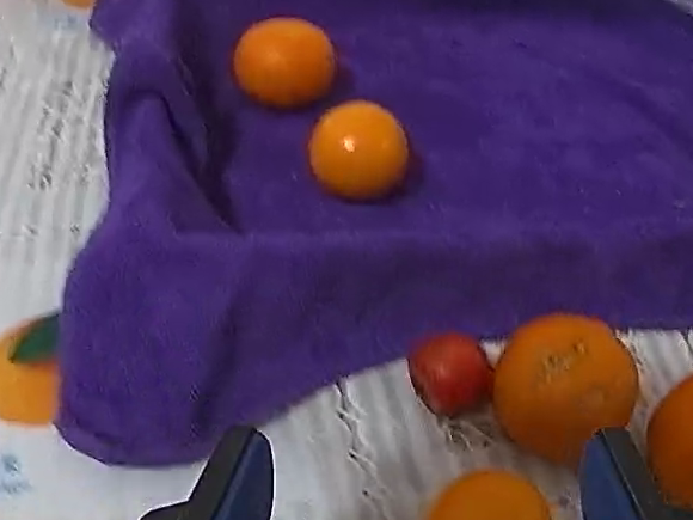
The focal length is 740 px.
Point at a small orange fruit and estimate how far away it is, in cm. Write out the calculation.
Position in the image: (355, 152)
Endpoints: (308, 150), (409, 150)
Apparent size = 409 - 308 = 101 px
Physical size ~ 3.4 cm
Depth = focal length * physical size / apparent size = 740 * 3.4 / 101 = 24.9 cm
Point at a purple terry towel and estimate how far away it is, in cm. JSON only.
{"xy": [581, 173], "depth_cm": 30.0}
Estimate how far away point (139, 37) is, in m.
0.23
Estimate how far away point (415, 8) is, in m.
0.36
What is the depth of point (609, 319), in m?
0.24
